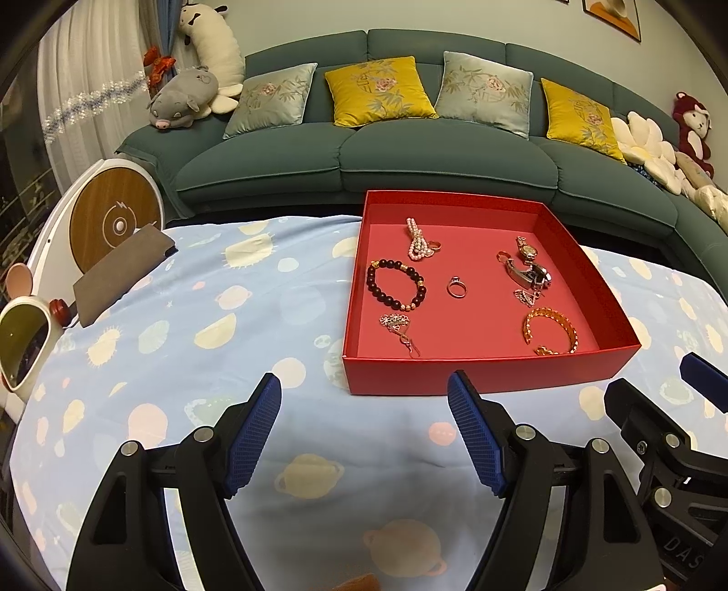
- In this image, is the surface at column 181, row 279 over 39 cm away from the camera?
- no
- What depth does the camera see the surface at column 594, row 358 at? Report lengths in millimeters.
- 152 mm
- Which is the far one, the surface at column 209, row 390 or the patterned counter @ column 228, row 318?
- the patterned counter @ column 228, row 318
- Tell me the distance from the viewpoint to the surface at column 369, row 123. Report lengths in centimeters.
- 94.0 cm
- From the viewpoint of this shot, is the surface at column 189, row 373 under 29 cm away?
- yes
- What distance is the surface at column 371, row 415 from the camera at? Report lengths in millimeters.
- 187 mm
